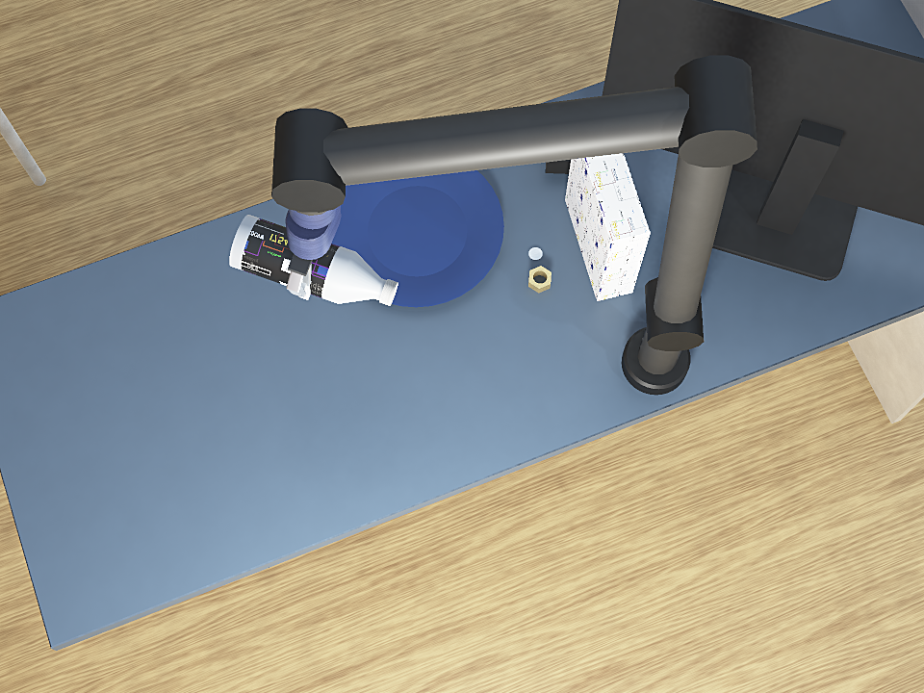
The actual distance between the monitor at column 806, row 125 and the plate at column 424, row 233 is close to 58cm.
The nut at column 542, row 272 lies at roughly 196cm from the camera.
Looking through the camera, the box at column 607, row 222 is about 177cm away.
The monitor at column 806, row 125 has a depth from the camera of 173cm.
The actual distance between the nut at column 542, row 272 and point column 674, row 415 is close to 90cm.
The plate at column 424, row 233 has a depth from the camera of 199cm.
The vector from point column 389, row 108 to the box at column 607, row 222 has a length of 136cm.
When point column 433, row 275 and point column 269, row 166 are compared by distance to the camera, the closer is point column 433, row 275.
